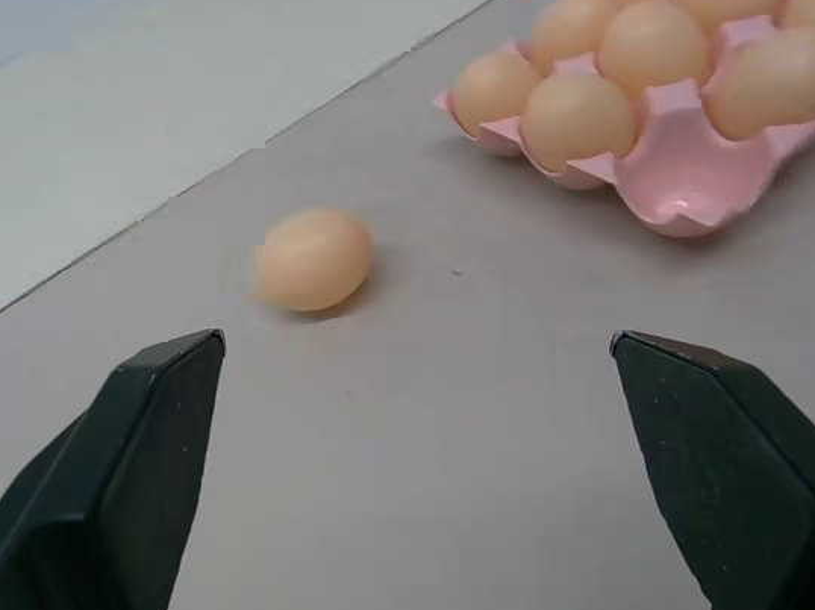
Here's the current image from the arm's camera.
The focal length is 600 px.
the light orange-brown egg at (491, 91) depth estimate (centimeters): 23.9
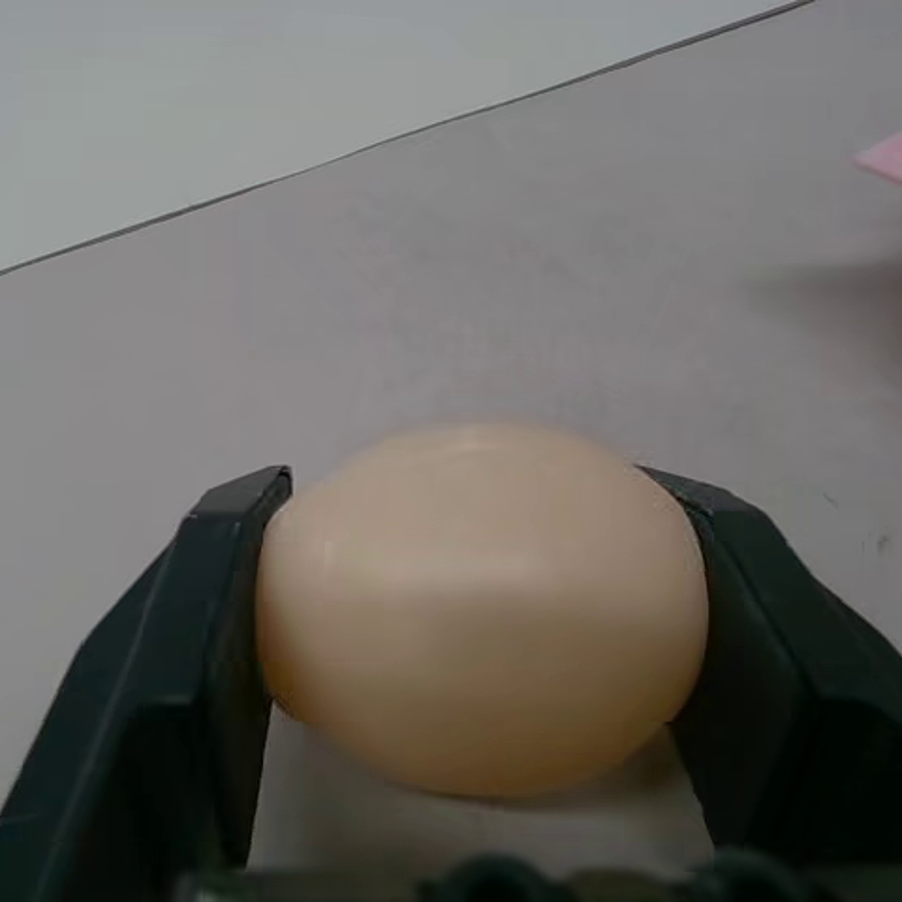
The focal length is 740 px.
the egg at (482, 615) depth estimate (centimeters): 6.8
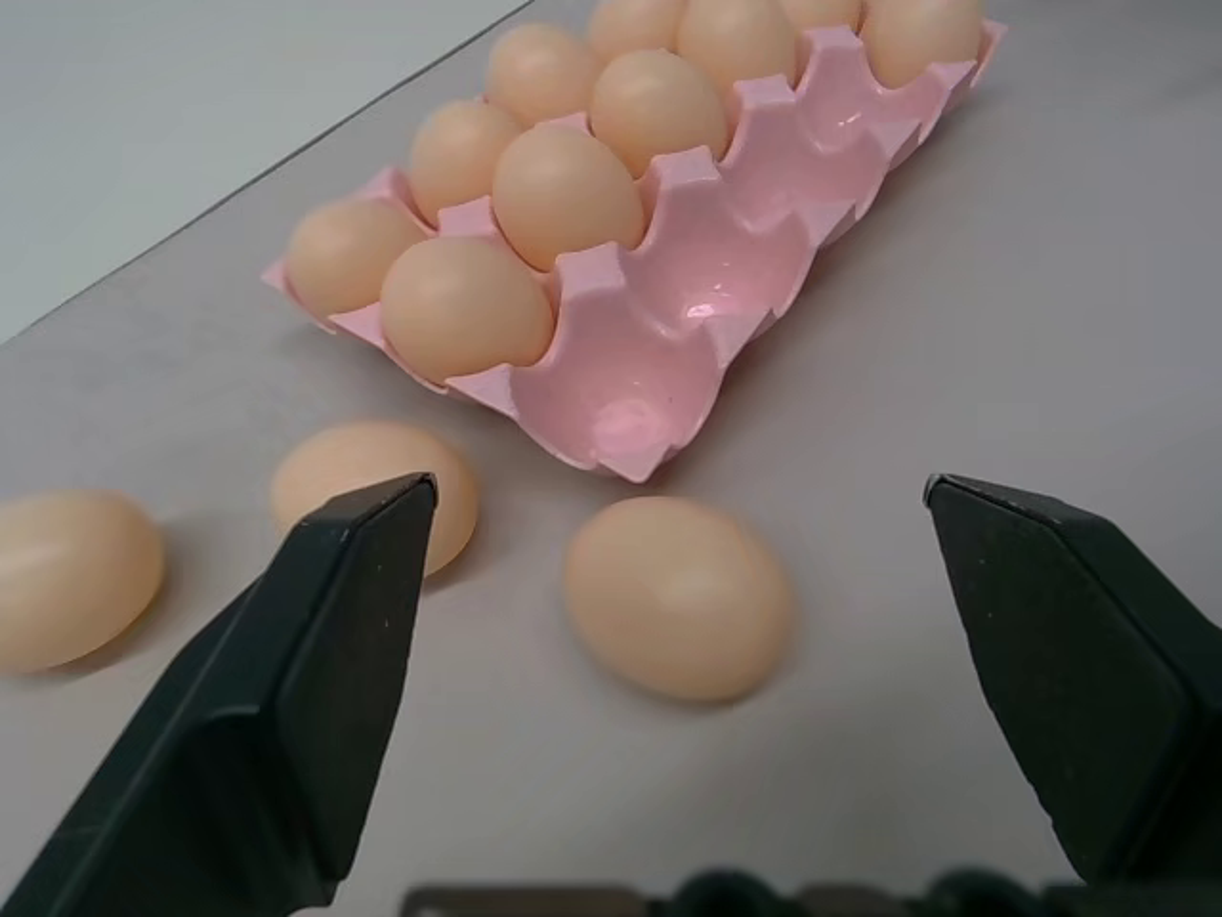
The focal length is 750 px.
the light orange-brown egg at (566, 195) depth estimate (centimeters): 19.3
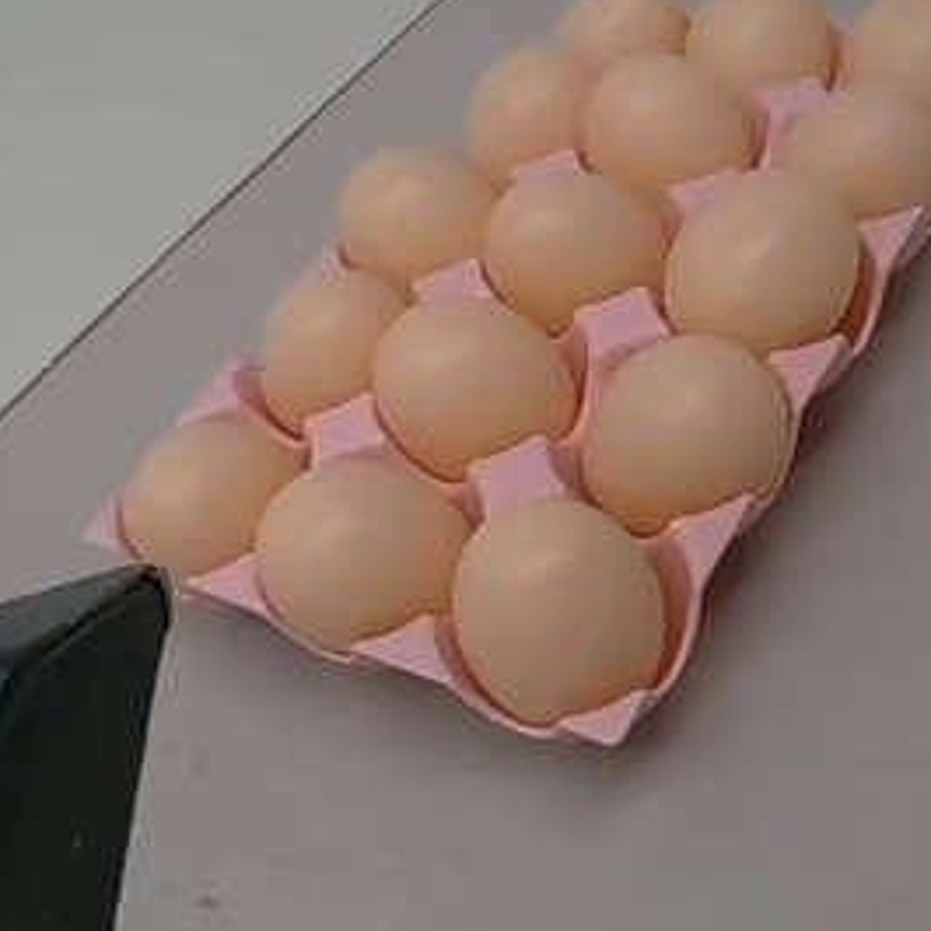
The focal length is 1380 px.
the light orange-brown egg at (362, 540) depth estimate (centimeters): 26.0
